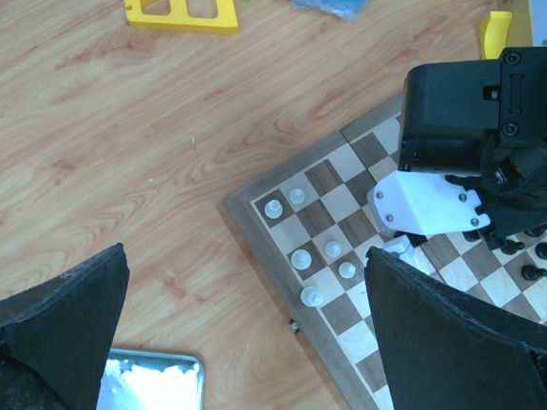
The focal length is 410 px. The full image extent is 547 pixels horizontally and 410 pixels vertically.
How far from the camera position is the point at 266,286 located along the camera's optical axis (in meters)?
0.430

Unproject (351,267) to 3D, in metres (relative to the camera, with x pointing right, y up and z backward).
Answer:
(0.076, -0.061, -0.410)

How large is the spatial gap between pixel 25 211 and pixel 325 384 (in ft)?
1.198

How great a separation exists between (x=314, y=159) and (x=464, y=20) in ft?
0.858

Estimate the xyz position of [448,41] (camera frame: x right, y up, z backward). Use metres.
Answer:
(0.204, 0.192, -0.495)

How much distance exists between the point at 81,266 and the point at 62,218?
0.361m

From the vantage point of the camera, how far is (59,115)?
1.493 ft

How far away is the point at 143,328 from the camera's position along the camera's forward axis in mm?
416

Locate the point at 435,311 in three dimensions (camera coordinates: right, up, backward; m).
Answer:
(0.037, -0.024, -0.096)

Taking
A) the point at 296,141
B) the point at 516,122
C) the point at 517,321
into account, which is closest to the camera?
the point at 517,321

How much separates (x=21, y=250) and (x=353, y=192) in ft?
1.166

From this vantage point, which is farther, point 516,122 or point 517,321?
point 516,122

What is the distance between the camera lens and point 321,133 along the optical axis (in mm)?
466

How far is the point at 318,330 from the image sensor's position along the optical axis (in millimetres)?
401

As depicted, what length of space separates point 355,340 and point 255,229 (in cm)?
14.4

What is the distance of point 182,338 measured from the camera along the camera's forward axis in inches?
16.39

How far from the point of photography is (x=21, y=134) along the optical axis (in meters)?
0.448

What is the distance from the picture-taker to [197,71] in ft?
1.552

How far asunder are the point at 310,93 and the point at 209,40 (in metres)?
0.134

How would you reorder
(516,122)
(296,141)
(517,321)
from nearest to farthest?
(517,321) → (516,122) → (296,141)

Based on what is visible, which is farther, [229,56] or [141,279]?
[229,56]

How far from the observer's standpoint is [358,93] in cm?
47.7
